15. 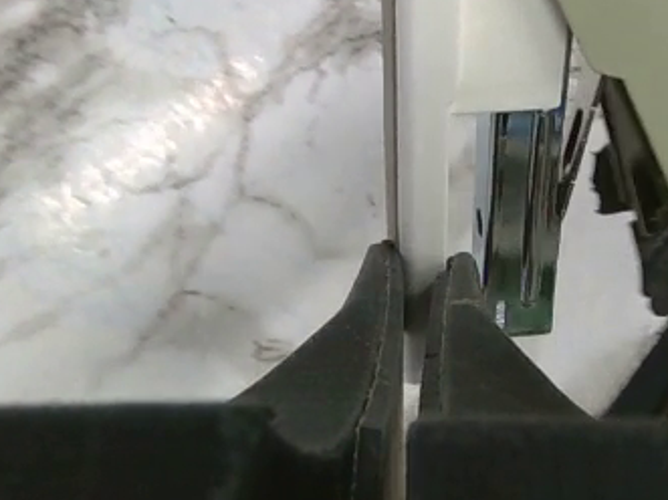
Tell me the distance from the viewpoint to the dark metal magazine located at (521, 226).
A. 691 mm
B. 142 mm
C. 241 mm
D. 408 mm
B
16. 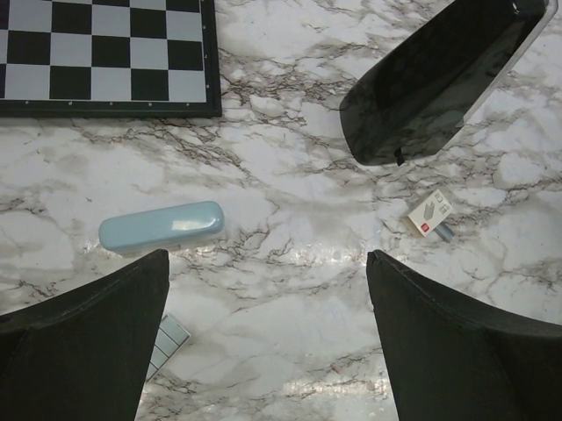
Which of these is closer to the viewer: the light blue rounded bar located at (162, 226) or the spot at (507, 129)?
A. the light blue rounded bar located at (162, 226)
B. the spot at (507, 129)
A
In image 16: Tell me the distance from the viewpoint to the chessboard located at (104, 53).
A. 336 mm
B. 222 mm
A
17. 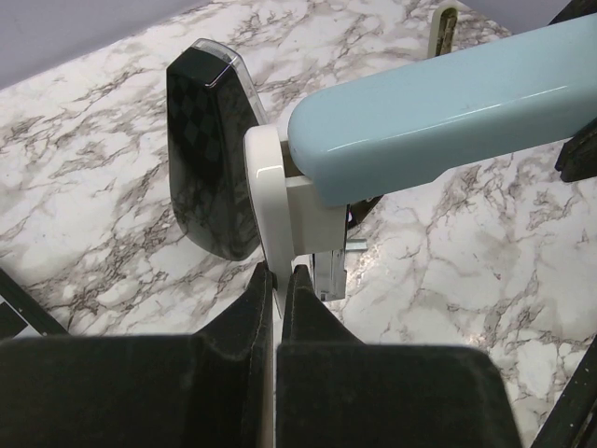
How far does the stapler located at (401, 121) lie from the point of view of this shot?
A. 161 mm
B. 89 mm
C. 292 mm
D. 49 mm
B
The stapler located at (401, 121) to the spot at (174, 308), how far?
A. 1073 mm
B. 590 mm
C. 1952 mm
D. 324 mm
D
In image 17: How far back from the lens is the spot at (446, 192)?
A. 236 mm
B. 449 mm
B
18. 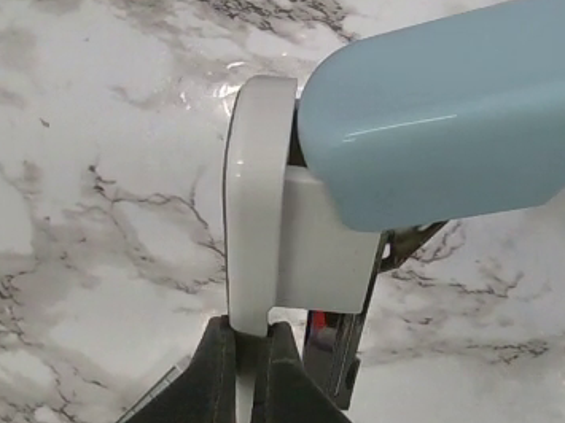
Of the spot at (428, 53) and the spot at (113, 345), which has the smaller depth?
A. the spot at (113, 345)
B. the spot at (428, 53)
B
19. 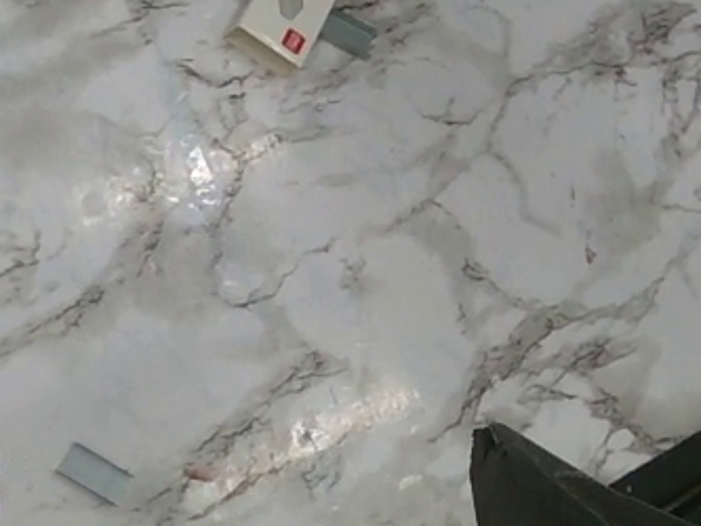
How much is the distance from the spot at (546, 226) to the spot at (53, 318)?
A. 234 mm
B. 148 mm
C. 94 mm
A
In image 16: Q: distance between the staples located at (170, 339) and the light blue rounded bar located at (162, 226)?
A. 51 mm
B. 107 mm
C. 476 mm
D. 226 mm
B
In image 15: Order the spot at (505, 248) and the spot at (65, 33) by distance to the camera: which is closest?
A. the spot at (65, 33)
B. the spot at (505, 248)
B
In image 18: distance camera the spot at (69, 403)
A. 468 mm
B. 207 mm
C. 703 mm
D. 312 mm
D
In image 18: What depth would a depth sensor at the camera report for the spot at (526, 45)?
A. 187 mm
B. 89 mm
B
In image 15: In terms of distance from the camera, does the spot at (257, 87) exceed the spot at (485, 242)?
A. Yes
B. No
A
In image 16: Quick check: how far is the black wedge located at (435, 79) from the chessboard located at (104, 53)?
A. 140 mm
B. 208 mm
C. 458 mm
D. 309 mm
D
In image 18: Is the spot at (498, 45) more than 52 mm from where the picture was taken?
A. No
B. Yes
B
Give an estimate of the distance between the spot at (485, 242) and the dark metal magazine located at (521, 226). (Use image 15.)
8 mm.
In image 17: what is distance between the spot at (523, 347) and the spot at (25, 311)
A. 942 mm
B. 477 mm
B
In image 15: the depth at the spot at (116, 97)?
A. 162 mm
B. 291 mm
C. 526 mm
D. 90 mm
B
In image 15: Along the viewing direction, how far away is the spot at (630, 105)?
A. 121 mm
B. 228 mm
A
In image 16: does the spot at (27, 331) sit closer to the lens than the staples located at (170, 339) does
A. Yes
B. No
A
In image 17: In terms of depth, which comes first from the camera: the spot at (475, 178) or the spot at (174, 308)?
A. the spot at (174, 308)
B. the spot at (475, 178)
A
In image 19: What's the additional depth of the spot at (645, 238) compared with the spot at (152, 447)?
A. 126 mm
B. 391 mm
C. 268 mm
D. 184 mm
A
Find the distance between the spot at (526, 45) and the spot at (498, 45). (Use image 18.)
4 mm.
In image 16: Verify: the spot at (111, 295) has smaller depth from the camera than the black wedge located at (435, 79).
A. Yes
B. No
A
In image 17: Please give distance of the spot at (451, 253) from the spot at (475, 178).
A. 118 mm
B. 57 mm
A
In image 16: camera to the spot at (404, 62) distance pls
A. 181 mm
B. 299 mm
B
